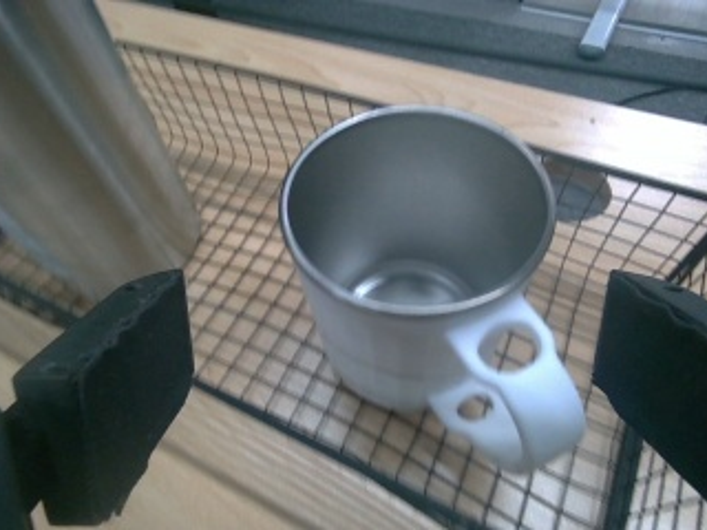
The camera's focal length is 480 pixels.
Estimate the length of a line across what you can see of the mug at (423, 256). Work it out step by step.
True size: about 12.1 cm
Edges: (403, 107), (448, 428)
Size in pixels = sqrt((448 - 403)^2 + (428 - 107)^2) = 324 px
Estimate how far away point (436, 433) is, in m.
0.21
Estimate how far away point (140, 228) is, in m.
0.24
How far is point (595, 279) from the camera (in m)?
0.25
